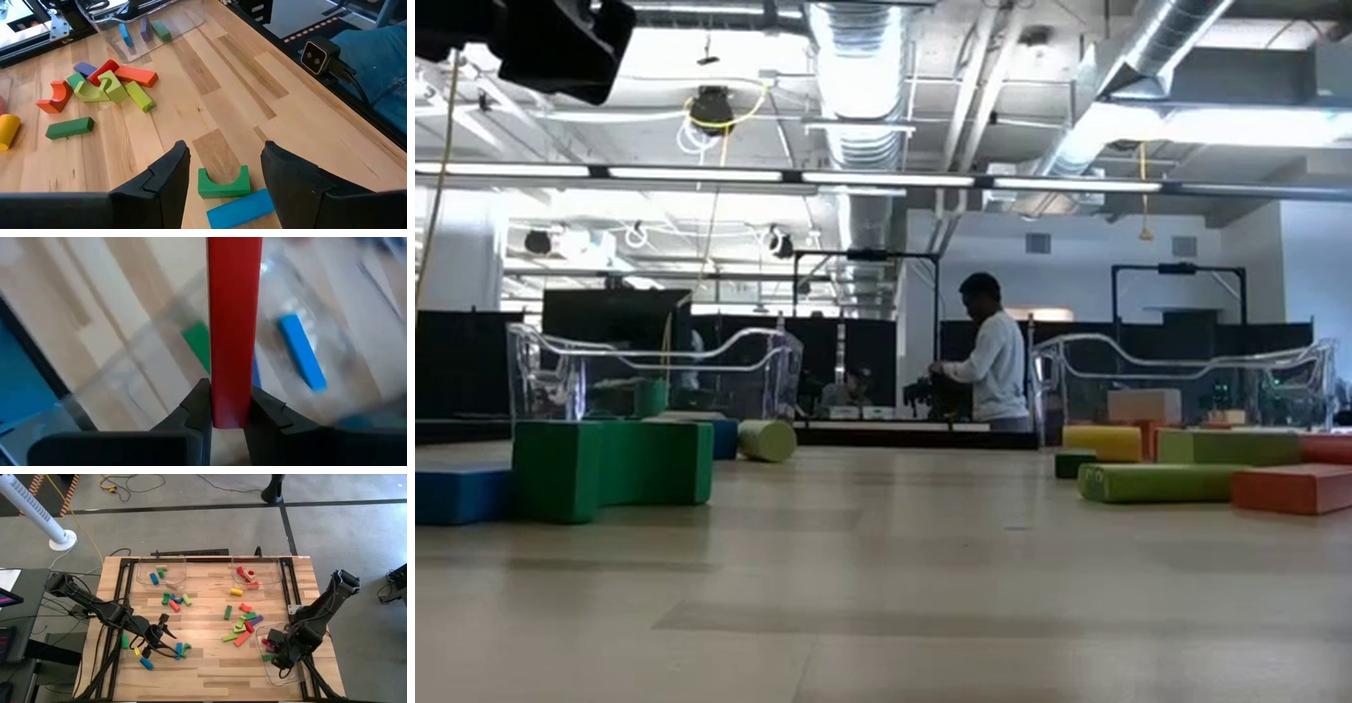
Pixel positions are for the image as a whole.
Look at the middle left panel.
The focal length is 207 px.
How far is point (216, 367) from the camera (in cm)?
7.2
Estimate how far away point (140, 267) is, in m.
0.21
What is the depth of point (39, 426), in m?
0.28
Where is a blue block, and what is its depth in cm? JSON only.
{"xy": [303, 359], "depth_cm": 19.0}
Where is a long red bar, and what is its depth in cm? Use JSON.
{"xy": [233, 326], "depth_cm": 6.6}
